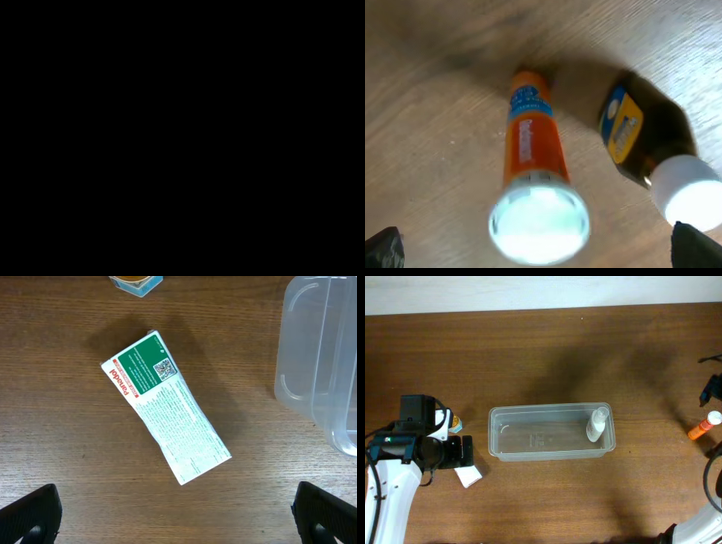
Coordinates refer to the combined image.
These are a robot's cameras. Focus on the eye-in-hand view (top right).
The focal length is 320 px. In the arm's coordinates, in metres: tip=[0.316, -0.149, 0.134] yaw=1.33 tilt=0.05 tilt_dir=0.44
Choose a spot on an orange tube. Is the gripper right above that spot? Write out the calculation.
Orange tube: at (530, 145)
Where the gripper would land: (523, 223)
Error right in the image ≈ 0.003 m
Error up in the image ≈ 0.011 m
Image right, in the arm's axes = (cos(yaw), sin(yaw)) = (cos(1.33), sin(1.33)) = (0.238, 0.971)
Image up, in the arm's axes = (-sin(yaw), cos(yaw)) = (-0.971, 0.238)
Move = error right × image right + error up × image up = 0.003 × (0.238, 0.971) + 0.011 × (-0.971, 0.238) = (-0.010, 0.006) m
New position = tip + move = (0.316, -0.149) + (-0.010, 0.006) = (0.306, -0.143) m
Distance to move = √((-0.010)² + 0.006²) = 0.012 m
Lined up (within 0.02 m)? 0.012 < 0.02, so yes
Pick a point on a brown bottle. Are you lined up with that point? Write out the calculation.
Brown bottle: at (649, 140)
Where the gripper would land: (523, 223)
Error right in the image ≈ 0.066 m
Error up in the image ≈ -0.003 m
Image right, in the arm's axes = (cos(yaw), sin(yaw)) = (cos(1.33), sin(1.33)) = (0.238, 0.971)
Image up, in the arm's axes = (-sin(yaw), cos(yaw)) = (-0.971, 0.238)
Move = error right × image right + error up × image up = 0.066 × (0.238, 0.971) + (-0.003) × (-0.971, 0.238) = (0.019, 0.063) m
New position = tip + move = (0.316, -0.149) + (0.019, 0.063) = (0.335, -0.086) m
Distance to move = √(0.019² + 0.063²) = 0.066 m
Lined up (within 0.02 m)? 0.066 ≥ 0.02, so no
